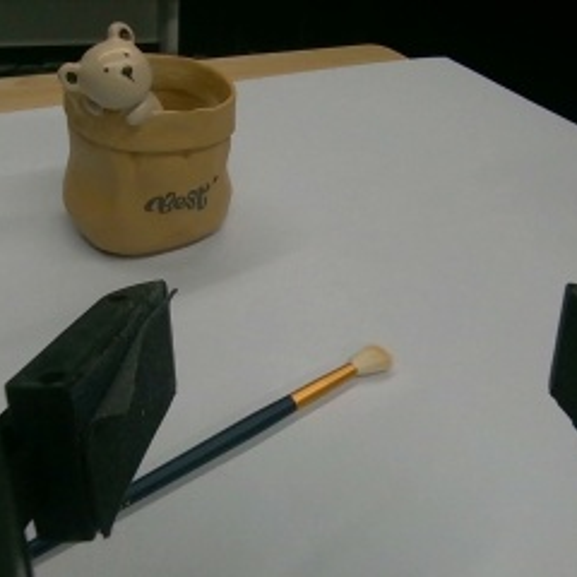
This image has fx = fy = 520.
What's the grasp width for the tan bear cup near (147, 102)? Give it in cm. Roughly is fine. 7 cm
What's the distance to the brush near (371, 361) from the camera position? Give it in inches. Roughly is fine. 9 in
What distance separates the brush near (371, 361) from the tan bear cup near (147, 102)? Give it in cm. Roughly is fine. 15 cm
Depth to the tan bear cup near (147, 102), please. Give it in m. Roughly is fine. 0.22 m
